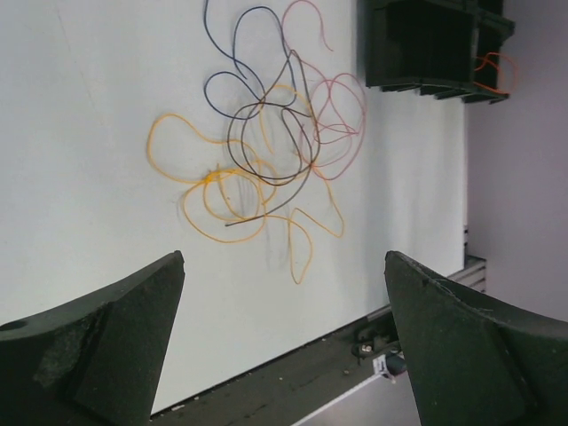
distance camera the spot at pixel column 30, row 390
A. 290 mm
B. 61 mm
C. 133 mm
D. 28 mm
B
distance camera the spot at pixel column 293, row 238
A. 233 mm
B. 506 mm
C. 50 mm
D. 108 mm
B
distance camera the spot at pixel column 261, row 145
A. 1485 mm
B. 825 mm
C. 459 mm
C
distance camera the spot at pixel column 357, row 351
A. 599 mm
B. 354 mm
A
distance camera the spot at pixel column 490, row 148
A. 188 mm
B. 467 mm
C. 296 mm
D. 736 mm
D
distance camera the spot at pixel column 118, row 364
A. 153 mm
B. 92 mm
B
